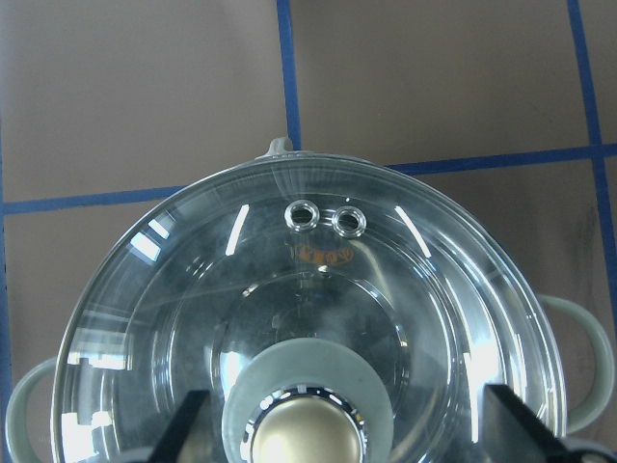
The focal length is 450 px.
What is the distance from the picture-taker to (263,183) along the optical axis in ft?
0.729

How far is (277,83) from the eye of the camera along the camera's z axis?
367 mm

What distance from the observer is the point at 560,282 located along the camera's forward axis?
35.2 cm

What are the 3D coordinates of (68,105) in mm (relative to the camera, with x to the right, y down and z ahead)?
(-203, -102, 368)

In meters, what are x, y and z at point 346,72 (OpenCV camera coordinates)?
(0.027, -0.128, 0.367)

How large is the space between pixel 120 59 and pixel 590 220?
15.96 inches

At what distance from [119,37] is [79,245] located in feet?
0.579

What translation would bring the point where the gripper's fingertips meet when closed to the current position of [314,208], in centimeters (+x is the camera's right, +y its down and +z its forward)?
(-1.1, -7.0, 6.6)

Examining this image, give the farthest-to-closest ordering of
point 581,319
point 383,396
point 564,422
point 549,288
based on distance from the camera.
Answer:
1. point 549,288
2. point 581,319
3. point 564,422
4. point 383,396

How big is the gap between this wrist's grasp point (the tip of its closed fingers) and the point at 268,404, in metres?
0.028

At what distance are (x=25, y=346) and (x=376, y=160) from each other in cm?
31.7

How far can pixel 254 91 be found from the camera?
1.203 feet

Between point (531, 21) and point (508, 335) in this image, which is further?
point (531, 21)

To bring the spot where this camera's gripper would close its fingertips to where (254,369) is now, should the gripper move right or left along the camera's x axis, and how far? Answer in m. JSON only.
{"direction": "left", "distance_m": 0.035}

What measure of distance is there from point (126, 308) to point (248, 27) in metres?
0.259

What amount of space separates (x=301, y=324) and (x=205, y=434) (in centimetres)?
10.2

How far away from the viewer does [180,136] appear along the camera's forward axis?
36.4 centimetres

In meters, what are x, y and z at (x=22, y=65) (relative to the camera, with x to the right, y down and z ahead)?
(-0.245, -0.137, 0.371)

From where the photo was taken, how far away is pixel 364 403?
17.3 cm

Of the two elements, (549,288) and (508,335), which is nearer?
(508,335)

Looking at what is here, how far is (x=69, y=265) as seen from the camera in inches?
14.04

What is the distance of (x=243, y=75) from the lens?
0.368 metres

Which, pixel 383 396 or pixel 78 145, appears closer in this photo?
pixel 383 396

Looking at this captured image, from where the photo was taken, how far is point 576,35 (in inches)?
14.50

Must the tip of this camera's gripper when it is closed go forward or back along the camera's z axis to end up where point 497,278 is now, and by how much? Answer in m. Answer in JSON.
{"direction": "forward", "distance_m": 0.053}

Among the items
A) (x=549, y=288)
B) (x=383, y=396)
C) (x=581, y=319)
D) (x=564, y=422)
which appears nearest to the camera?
(x=383, y=396)
